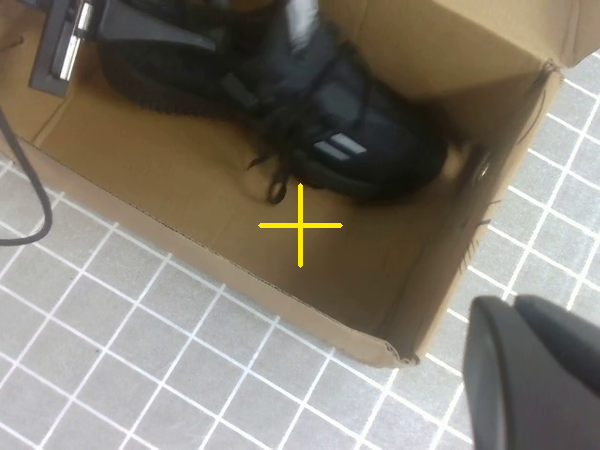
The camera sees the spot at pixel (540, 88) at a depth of 0.36 meters.
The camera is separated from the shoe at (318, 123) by 0.41 meters.
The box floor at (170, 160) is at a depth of 0.45 meters.
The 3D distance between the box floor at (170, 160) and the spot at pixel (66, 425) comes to 0.21 meters.
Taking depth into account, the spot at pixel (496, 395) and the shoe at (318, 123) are 0.33 meters apart.
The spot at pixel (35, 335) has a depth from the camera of 0.41 meters.
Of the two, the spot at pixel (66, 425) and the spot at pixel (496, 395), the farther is the spot at pixel (66, 425).
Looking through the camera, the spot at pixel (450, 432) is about 0.42 meters away.
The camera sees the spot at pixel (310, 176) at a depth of 0.44 meters.
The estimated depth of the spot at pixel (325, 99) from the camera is 0.40 meters.
